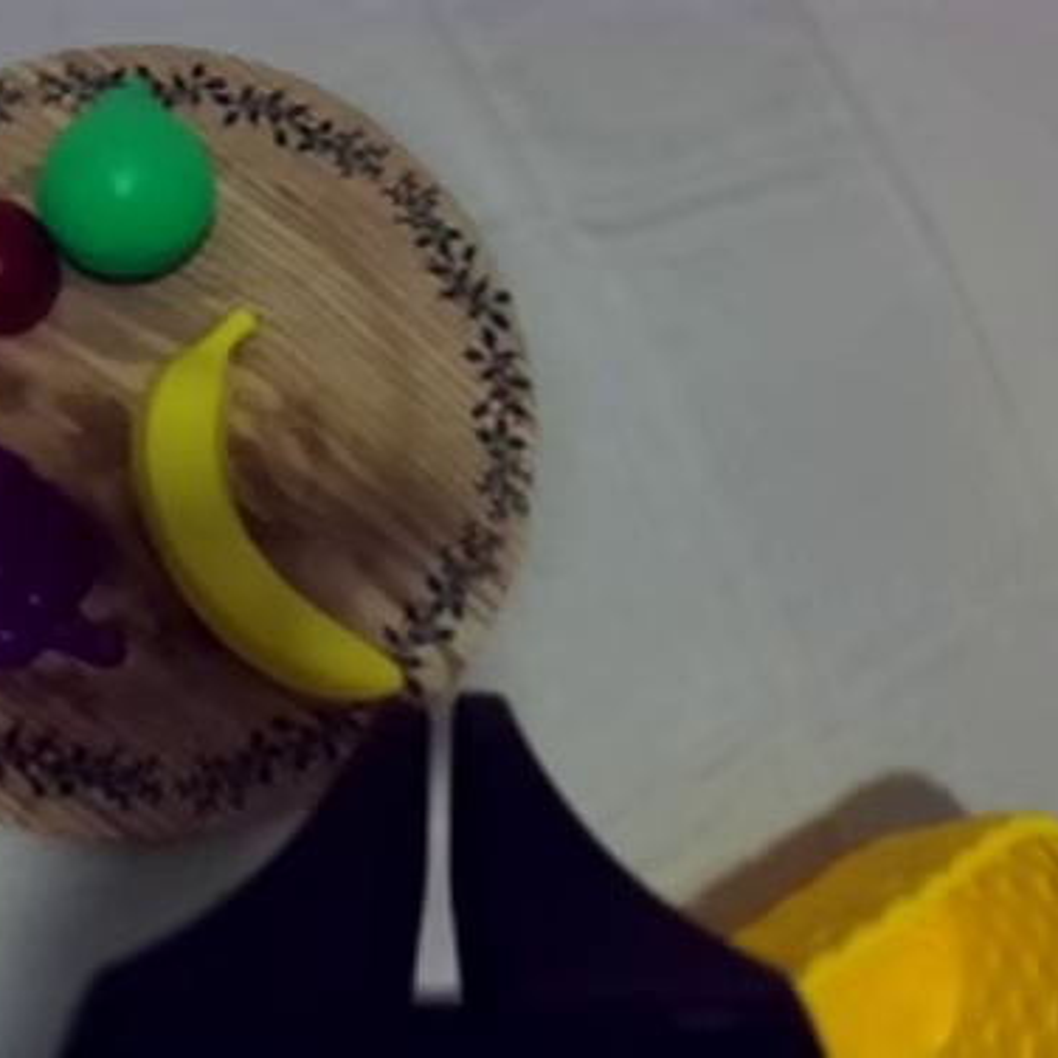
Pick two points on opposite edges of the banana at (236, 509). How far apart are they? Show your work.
Physical size: about 12.6 cm
Endpoints: (174, 358), (314, 696)
Apparent size = sqrt((314 - 174)^2 + (696 - 358)^2) = 366 px
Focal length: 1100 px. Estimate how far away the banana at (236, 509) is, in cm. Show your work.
Distance = focal length * physical size / apparent size = 1100 * 12.6 / 366 = 37.9 cm
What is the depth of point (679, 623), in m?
0.436
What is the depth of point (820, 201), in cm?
49.4
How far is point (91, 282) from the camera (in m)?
0.385
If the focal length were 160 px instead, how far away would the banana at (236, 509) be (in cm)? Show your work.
Distance = focal length * physical size / apparent size = 160 * 12.6 / 366 = 5.5 cm
